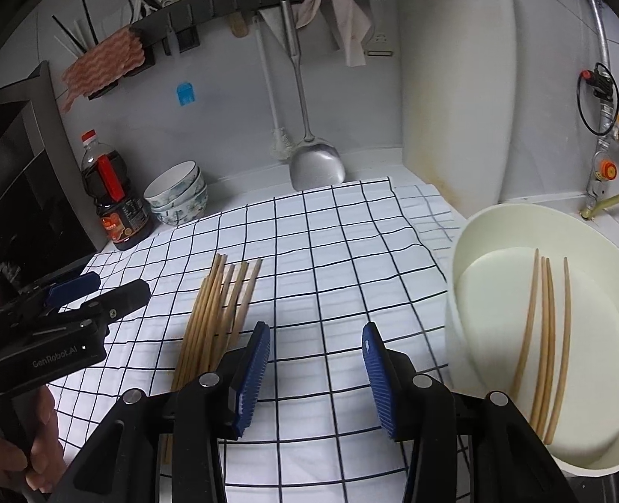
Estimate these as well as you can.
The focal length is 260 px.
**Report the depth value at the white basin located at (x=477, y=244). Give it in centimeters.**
23.7 centimeters, roughly.

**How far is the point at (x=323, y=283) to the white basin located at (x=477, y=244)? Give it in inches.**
approx 7.0 inches

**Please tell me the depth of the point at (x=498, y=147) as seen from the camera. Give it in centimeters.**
Roughly 24.5 centimeters from the viewpoint.

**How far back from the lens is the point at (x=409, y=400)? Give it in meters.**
Its depth is about 0.068 meters.

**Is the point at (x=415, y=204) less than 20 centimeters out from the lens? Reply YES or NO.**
NO

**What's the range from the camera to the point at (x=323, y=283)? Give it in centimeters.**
About 29.7 centimeters from the camera.

